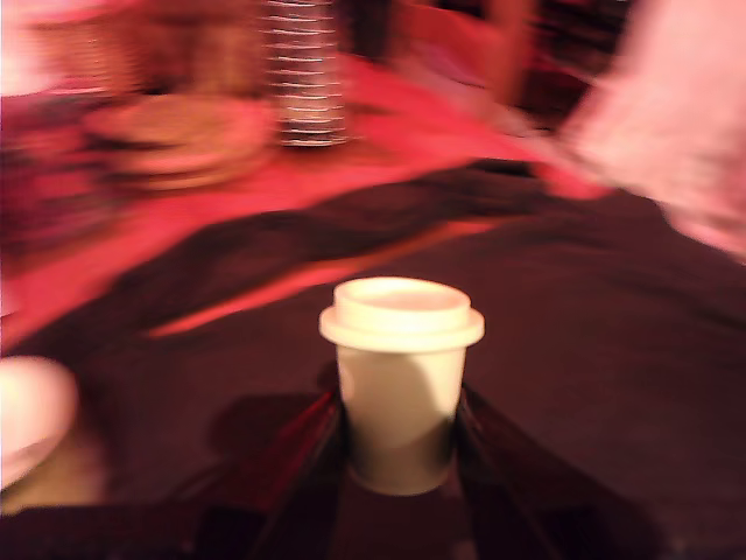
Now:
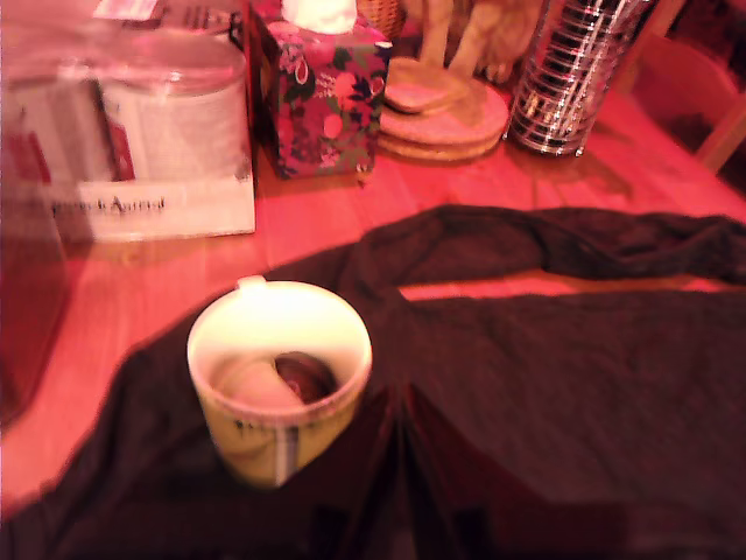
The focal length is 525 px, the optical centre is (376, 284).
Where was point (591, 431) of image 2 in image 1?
hidden
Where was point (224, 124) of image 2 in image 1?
out of view
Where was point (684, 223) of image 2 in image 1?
[437, 177]
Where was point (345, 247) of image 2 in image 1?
[78, 308]
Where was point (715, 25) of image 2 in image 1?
out of view
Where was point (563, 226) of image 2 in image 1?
[310, 216]
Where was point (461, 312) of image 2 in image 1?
[221, 332]
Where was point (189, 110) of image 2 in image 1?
out of view
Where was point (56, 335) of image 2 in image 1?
out of view
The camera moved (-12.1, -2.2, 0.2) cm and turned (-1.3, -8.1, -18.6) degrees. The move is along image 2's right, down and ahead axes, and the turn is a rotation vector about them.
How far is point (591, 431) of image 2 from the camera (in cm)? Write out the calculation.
Same point in image 1: hidden, so can't triangulate
Depth ≈ 32.0 cm
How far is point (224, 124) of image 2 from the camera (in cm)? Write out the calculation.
Same point in image 1: out of view, so can't triangulate
Depth ≈ 37.0 cm
